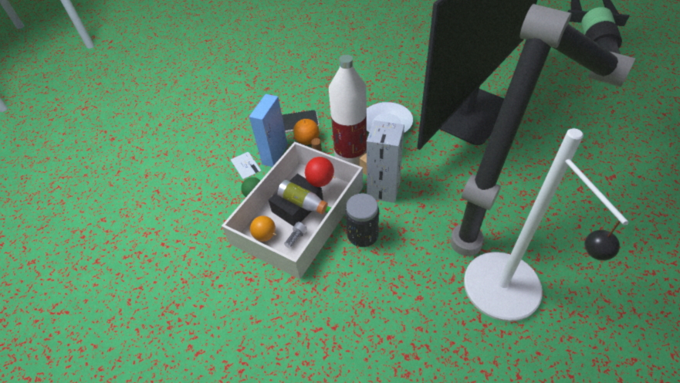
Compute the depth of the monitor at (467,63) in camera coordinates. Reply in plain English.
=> The camera's distance to the monitor at (467,63) comes out to 106.4 cm.
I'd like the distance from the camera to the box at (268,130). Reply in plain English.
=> The box at (268,130) is at a depth of 112.9 cm.
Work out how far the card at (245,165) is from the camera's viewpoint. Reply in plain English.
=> From where the picture was taken, the card at (245,165) is about 122.2 cm away.
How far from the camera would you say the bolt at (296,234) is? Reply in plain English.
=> The distance between the lens and the bolt at (296,234) is 103.9 cm.
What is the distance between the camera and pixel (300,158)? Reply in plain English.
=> The distance from the camera to pixel (300,158) is 119.6 cm.
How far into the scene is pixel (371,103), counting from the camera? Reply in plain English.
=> The depth of pixel (371,103) is 136.2 cm.
